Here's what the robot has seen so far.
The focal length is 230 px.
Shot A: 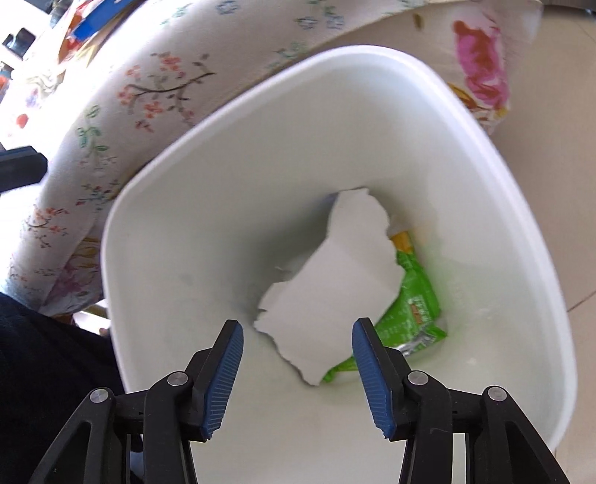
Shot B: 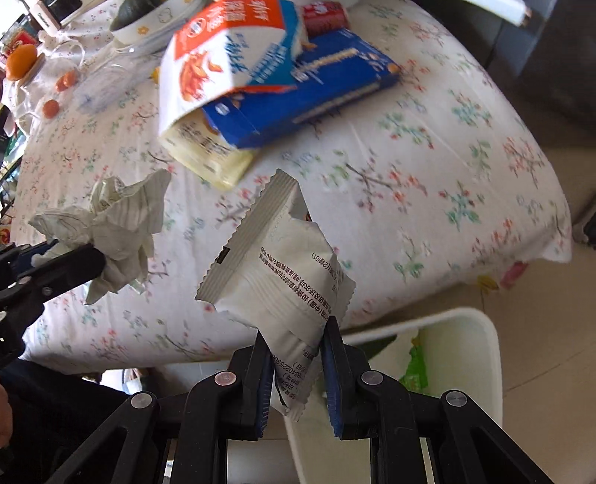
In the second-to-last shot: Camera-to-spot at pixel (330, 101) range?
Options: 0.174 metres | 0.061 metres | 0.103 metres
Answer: 0.103 metres
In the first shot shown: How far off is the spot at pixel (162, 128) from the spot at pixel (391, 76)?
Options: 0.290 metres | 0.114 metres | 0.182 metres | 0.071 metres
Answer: 0.114 metres
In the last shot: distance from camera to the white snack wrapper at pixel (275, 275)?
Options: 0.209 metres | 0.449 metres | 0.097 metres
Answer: 0.097 metres
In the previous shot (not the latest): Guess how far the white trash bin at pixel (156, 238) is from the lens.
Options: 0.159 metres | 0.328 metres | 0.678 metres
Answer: 0.159 metres
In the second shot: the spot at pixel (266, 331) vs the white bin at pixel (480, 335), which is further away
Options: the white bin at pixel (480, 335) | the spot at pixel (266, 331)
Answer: the white bin at pixel (480, 335)
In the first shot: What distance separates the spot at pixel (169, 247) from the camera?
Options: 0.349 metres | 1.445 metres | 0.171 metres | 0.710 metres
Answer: 0.171 metres
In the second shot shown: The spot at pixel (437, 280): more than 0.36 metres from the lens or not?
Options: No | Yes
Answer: No
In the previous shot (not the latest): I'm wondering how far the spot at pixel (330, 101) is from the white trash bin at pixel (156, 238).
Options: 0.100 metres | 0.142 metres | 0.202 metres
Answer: 0.142 metres
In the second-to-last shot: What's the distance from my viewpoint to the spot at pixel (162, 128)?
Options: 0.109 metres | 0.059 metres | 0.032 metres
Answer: 0.109 metres
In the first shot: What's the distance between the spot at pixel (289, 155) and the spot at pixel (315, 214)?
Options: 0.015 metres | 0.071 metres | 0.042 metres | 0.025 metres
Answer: 0.071 metres
